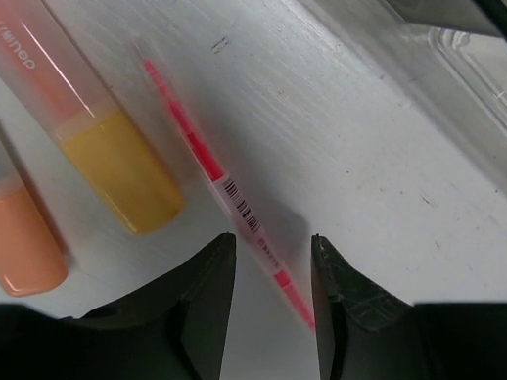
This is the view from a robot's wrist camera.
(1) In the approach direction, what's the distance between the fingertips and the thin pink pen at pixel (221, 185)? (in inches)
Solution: 0.7
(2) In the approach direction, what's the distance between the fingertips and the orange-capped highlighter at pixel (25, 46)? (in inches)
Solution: 0.8
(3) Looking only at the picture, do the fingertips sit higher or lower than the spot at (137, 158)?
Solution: lower
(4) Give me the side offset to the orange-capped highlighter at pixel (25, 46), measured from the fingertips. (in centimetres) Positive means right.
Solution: -6.9
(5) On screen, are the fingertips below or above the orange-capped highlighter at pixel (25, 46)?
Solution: below
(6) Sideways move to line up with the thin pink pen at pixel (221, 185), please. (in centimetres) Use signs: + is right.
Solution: -1.9
